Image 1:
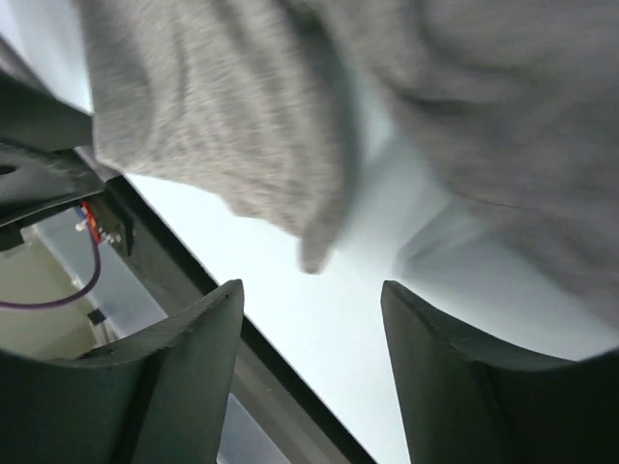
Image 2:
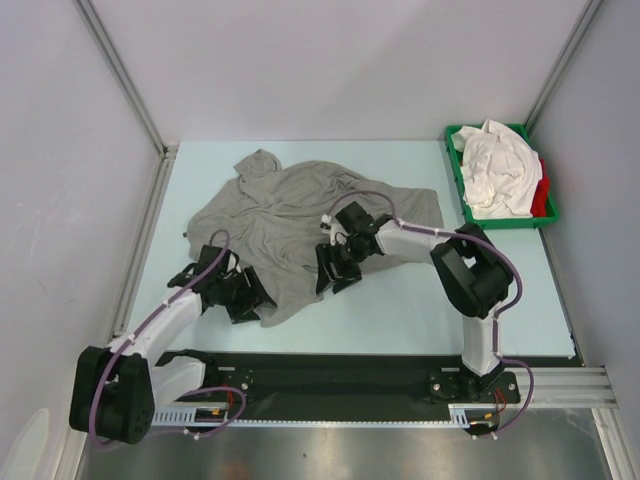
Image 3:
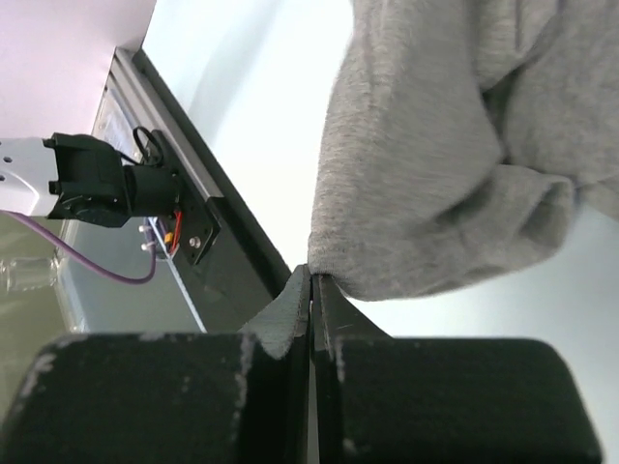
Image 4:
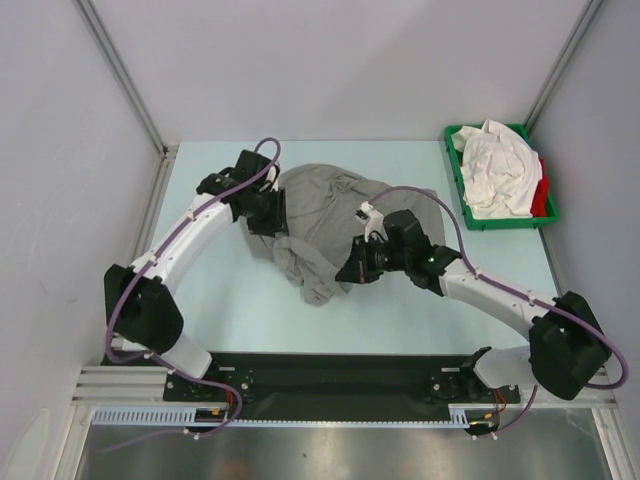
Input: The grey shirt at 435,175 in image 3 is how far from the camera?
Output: 18.1 cm
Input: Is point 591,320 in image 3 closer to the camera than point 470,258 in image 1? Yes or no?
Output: no
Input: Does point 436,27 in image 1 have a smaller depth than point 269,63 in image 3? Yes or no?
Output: yes
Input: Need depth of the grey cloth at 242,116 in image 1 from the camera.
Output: 17.5 cm
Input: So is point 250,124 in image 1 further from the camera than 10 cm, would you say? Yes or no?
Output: yes
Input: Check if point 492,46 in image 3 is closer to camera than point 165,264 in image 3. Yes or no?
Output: yes
